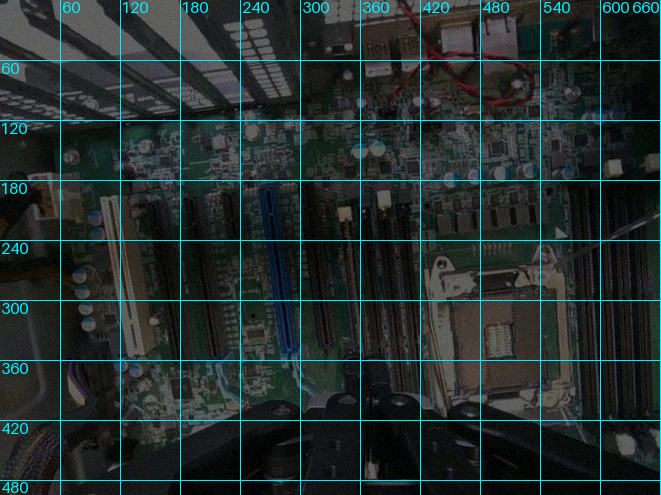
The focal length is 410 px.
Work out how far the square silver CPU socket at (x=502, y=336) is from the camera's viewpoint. 0.226 m
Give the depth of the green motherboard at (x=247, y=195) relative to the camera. 0.222 m
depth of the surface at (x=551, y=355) 0.227 m
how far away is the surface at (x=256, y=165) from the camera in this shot 0.220 m
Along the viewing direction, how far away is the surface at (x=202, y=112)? 0.217 m
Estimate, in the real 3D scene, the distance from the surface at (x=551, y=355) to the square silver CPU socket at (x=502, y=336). 0.030 m
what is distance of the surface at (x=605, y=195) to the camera 0.215 m
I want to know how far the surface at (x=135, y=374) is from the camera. 0.224 m
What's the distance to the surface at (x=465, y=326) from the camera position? 0.225 m
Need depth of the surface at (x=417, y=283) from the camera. 0.223 m
